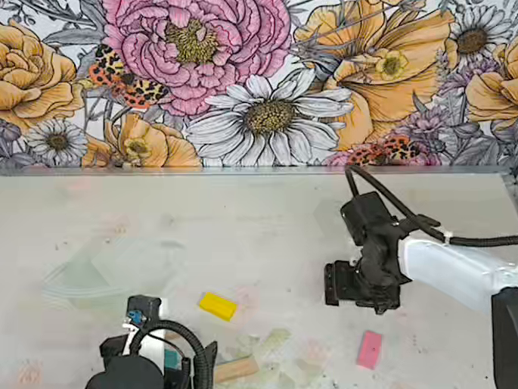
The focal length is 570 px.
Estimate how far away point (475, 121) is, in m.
1.189
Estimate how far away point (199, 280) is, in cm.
106.5
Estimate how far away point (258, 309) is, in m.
1.032
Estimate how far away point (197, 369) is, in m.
0.668
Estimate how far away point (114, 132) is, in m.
1.199
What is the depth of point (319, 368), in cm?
94.7
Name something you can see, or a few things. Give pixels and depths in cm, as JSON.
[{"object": "yellow rectangular block", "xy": [221, 307], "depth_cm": 102.1}, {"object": "pink rectangular block", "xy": [368, 353], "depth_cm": 96.4}]
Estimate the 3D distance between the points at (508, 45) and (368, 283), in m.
0.554
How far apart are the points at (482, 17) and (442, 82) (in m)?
0.142
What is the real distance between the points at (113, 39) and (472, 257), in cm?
72.4
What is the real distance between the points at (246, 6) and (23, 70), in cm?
43.7
